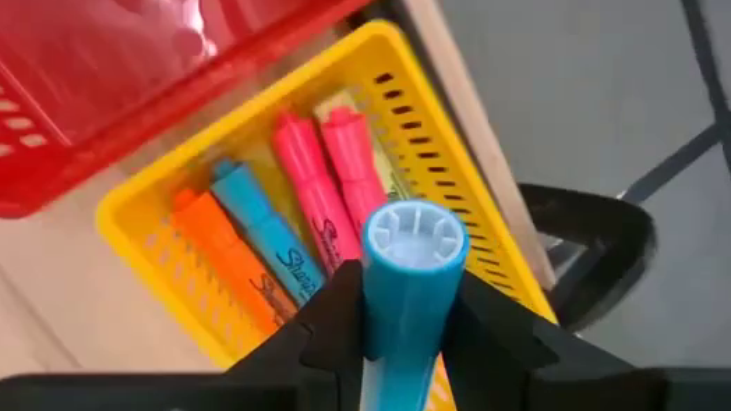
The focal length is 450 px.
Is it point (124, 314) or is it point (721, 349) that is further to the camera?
point (721, 349)

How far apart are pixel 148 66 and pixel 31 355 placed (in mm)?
125

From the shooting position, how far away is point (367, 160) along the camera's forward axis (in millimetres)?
180

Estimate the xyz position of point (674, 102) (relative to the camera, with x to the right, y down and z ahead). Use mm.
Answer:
(990, -331, 1452)

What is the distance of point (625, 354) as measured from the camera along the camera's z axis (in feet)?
4.995

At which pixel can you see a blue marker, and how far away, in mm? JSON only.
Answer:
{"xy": [406, 291], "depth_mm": 76}

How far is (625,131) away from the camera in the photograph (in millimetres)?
1394

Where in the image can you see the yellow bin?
[173, 195]

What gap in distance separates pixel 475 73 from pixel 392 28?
1100mm

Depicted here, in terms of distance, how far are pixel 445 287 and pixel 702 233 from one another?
1.907 metres

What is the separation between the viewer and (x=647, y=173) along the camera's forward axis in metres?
1.452

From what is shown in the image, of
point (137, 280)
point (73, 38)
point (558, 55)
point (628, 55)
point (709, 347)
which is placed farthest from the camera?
point (709, 347)

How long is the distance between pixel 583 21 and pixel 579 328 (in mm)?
1315

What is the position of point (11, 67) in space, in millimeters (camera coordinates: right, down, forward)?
(-130, -51, 161)

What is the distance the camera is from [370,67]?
0.164m

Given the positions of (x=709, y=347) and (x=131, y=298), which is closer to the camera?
(x=131, y=298)

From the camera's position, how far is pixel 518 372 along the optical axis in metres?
0.062

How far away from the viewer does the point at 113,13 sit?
17.0cm

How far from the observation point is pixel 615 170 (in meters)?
1.400
